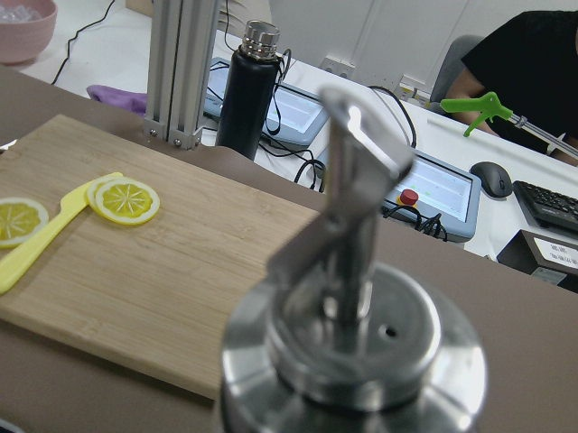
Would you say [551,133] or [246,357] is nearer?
[246,357]

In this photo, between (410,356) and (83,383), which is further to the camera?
(83,383)

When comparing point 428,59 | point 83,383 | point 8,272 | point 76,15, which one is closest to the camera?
point 83,383

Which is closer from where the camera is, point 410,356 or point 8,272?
point 410,356

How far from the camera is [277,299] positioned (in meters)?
0.166

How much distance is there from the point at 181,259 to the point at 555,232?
76.7 centimetres

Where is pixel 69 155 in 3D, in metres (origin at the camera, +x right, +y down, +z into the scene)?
(-0.232, -0.063, 0.440)

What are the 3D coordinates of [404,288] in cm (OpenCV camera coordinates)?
(4.7, 3.0, 17.2)

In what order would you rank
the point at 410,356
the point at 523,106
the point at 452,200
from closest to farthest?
the point at 410,356
the point at 452,200
the point at 523,106

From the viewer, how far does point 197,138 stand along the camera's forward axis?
523 millimetres

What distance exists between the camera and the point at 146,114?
507mm

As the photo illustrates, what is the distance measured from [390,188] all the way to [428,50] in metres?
2.312

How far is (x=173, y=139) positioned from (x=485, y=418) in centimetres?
44.2

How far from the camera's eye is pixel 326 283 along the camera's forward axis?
155 millimetres

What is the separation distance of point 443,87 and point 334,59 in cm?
97.9

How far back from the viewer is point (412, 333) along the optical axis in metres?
0.156

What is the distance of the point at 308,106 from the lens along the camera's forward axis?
34.44 inches

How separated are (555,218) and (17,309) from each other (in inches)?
34.96

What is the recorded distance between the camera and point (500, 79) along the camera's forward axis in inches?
50.30

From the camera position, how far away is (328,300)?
0.517 ft

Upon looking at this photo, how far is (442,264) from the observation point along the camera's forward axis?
1.643ft

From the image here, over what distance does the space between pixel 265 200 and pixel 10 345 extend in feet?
0.885

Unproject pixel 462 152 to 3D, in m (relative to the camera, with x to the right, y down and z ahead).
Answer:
(0.408, -0.148, 0.988)
